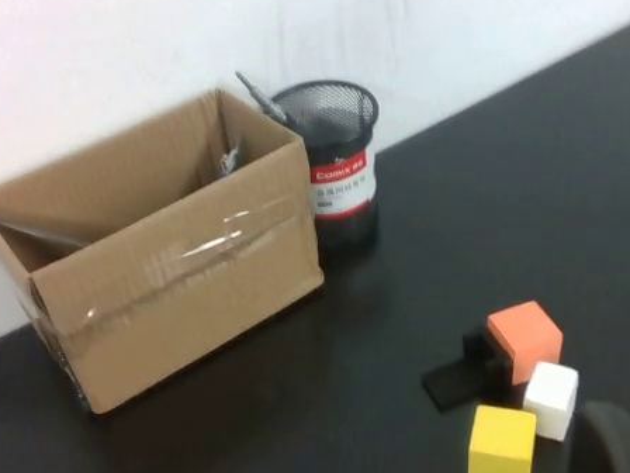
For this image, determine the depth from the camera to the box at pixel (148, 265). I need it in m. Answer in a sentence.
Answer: The estimated depth of the box at pixel (148, 265) from the camera is 0.584 metres.
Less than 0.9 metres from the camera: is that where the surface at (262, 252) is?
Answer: yes
